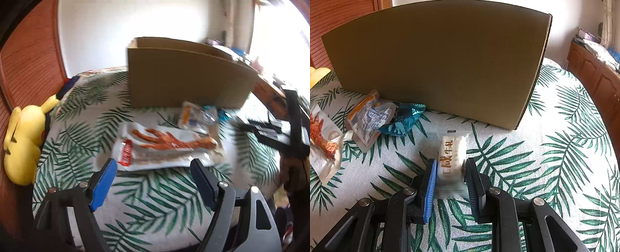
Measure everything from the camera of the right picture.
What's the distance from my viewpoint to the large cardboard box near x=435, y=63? Roughly 0.121 m.
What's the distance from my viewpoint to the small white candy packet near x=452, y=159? Roughly 0.113 m.
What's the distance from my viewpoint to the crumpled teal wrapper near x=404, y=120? Roughly 0.134 m.
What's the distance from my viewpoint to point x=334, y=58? Roughly 0.144 m.
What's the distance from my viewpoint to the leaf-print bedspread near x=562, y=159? Roughly 0.135 m.
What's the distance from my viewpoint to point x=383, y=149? Roughly 0.133 m.
